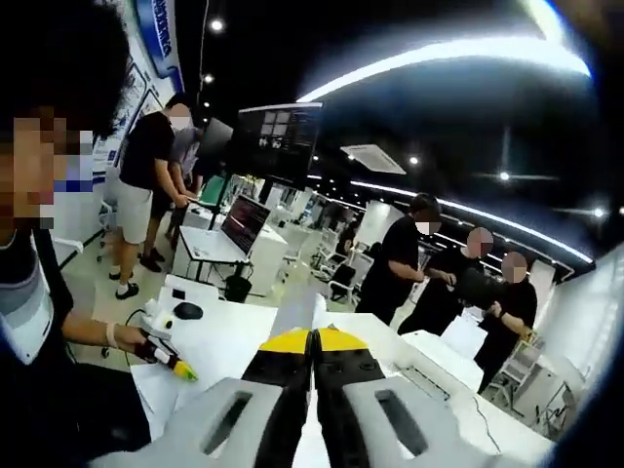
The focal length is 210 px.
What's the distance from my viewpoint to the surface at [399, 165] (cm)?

around 305.8 cm

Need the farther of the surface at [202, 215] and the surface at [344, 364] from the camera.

the surface at [202, 215]

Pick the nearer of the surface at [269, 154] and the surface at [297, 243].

the surface at [269, 154]

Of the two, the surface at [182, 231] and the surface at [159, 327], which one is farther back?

the surface at [182, 231]

